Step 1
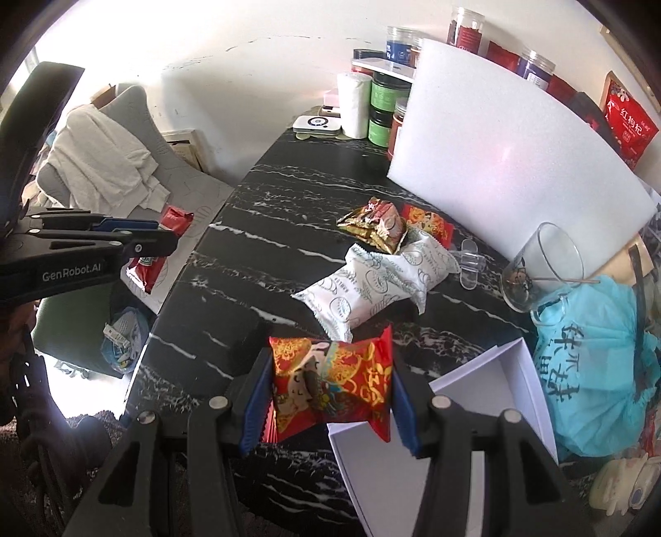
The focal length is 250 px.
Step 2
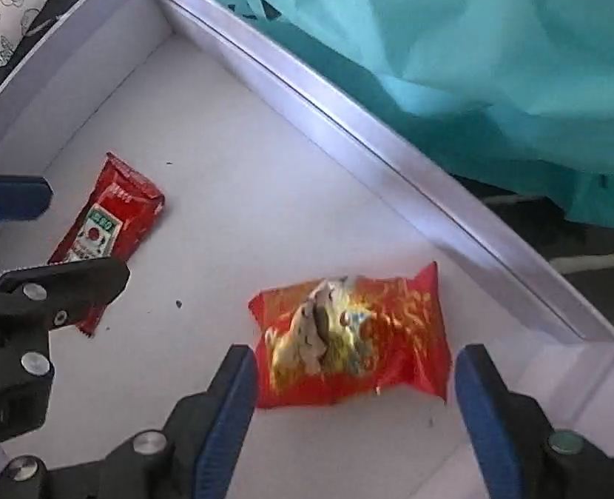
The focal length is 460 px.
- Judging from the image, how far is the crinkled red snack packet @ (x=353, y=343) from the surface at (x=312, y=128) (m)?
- approx. 0.075 m
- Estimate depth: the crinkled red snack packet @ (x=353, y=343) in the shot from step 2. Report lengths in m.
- approx. 0.141 m
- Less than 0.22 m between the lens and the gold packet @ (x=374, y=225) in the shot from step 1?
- no
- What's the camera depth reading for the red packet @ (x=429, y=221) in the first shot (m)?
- approx. 0.333 m
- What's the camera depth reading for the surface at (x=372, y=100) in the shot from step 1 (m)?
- approx. 0.378 m
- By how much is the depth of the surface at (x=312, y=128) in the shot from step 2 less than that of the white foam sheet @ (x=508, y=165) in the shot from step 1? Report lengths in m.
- 0.067 m
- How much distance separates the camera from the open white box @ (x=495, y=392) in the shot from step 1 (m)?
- approx. 0.227 m
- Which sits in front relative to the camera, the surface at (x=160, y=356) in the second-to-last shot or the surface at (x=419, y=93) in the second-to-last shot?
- the surface at (x=419, y=93) in the second-to-last shot
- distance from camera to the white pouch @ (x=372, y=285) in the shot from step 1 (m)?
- approx. 0.271 m
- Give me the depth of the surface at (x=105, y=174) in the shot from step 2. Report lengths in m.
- approx. 0.177 m
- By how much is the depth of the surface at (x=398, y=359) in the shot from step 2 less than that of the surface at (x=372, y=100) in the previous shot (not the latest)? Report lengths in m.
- 0.234 m
